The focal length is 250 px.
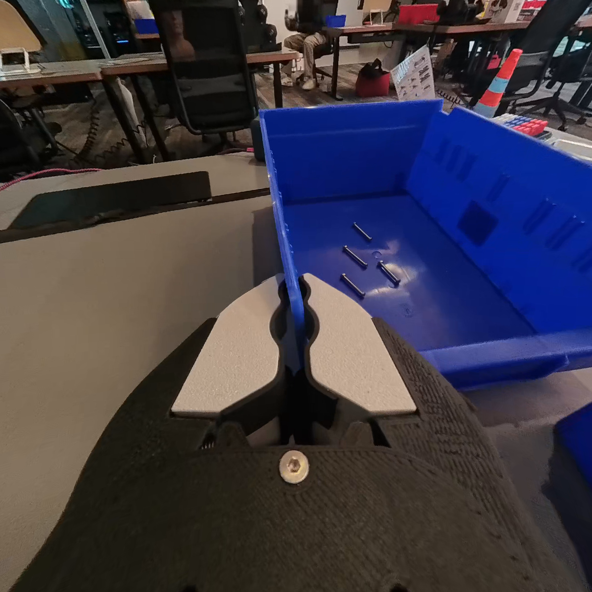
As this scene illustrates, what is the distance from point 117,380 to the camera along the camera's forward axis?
0.594 ft

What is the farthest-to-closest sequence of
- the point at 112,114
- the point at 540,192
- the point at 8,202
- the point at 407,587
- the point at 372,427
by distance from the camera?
the point at 112,114 > the point at 8,202 > the point at 540,192 > the point at 372,427 > the point at 407,587

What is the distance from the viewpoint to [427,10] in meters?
1.99

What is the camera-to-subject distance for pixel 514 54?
4.203ft

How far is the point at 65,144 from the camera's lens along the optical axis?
264.6 centimetres

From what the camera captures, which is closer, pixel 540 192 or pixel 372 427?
pixel 372 427

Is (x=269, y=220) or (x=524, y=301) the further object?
(x=269, y=220)

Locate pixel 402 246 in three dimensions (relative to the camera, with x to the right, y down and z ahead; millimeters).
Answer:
(117, -54, 273)

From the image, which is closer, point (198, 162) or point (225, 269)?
point (225, 269)

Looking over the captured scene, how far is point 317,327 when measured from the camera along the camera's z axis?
9.1 cm

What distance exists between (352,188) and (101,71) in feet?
6.72

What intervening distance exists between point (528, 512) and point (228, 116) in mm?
2127

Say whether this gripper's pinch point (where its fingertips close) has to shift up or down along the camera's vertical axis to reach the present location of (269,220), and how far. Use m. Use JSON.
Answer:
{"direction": "up", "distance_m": 0.086}

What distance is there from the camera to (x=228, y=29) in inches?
54.91

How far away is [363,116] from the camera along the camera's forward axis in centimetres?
28.0

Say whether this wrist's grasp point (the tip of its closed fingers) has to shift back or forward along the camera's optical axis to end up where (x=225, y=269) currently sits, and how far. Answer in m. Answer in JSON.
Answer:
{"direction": "forward", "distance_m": 0.113}

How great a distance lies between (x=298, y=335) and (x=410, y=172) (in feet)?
1.06

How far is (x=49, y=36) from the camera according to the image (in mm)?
3911

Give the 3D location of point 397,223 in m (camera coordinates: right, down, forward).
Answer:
(0.123, -0.088, 0.301)

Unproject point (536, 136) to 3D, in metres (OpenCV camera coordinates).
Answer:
(0.404, -0.268, 0.417)

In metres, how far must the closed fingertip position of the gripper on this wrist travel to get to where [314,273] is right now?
0.10

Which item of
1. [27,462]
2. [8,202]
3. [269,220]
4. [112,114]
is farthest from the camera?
[112,114]

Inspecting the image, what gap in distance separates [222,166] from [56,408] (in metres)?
0.40

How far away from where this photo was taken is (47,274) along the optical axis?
0.26 m

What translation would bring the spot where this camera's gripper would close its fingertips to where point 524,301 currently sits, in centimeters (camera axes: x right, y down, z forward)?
(19.0, 1.4, 6.2)

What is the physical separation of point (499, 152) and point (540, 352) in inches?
7.38

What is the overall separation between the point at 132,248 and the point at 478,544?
0.34 m
